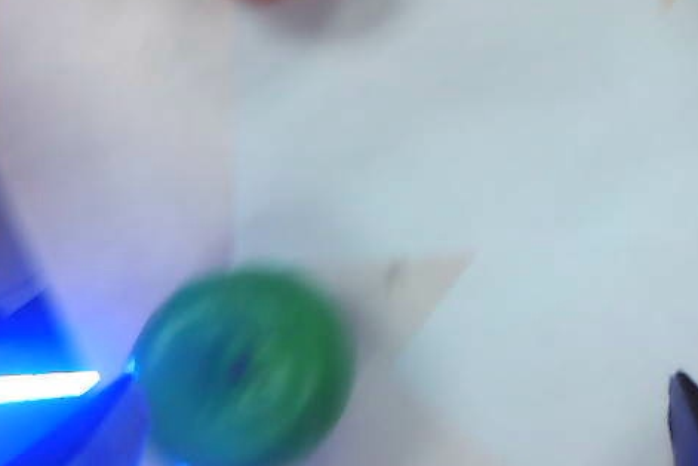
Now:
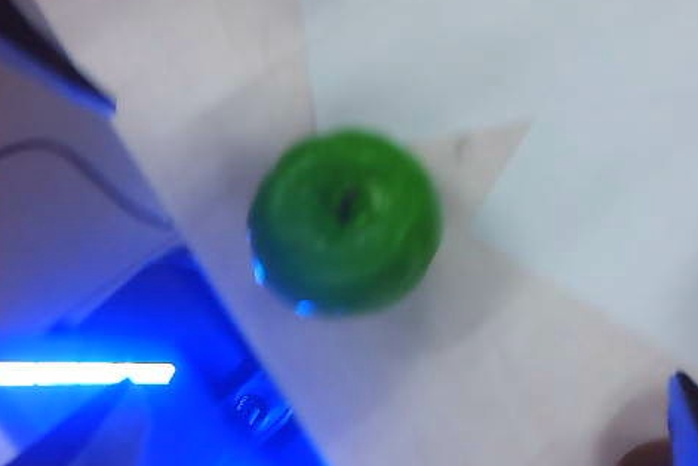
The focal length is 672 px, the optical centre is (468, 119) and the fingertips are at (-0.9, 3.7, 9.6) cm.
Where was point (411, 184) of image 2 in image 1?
[315, 345]
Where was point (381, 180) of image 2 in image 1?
[281, 339]
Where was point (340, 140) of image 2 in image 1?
[246, 282]
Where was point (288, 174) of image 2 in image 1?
[176, 323]
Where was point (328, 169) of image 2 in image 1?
[221, 322]
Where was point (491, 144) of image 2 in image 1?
[425, 275]
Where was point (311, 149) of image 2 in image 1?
[211, 290]
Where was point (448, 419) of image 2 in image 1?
out of view
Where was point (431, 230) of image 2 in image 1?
[338, 391]
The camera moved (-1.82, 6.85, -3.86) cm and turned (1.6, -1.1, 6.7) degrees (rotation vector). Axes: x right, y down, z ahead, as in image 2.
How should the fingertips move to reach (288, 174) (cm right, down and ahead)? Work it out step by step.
In image 1: (176, 323)
Lens distortion: small
Without the rotation = (176, 323) rotated by (-1.6, 1.1, -6.7) degrees = (215, 374)
Shift in y = 374 - 174 = 200 px
Pixels from centre = 374 - 119 = 255 px
Depth = (focal length × move down - pixels from centre × move ahead) / shift = (672 × 6.85 - 255 × (-3.86)) / 200 = (4603.2 - (-984.3)) / 200 = 5587.5 / 200 = 27.9 cm
Right of the camera = (x - centre x) × depth / focal length = (288 - 468) × 27.9 / 672 = -7.5 cm
Down from the camera = (y - centre y) × depth / focal length = (174 - 119) × 27.9 / 672 = 2.3 cm
Offset = (right, down, depth) - fingertips = (-7.5, 2.3, 27.9) - (-0.9, 3.7, 9.6) = (-6.6, -1.4, 18.3) cm
Between the fingers? no
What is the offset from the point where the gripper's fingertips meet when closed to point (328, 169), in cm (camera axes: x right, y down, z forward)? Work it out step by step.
In image 1: (221, 322)
Lens distortion: small
Without the rotation = (221, 322) rotated by (-1.6, 1.1, -6.7) degrees = (260, 368)
Shift in y = 368 - 169 = 199 px
Pixels from centre = 368 - 119 = 249 px
Depth = (focal length × move down - pixels from centre × move ahead) / shift = (672 × 6.85 - 249 × (-3.86)) / 199 = (4603.2 - (-961.14)) / 199 = 5564.34 / 199 = 28.0 cm
Right of the camera = (x - centre x) × depth / focal length = (328 - 468) × 28.0 / 672 = -5.8 cm
Down from the camera = (y - centre y) × depth / focal length = (169 - 119) × 28.0 / 672 = 2.1 cm
Offset = (right, down, depth) - fingertips = (-5.8, 2.1, 28.0) - (-0.9, 3.7, 9.6) = (-4.9, -1.6, 18.4) cm
Between the fingers? no
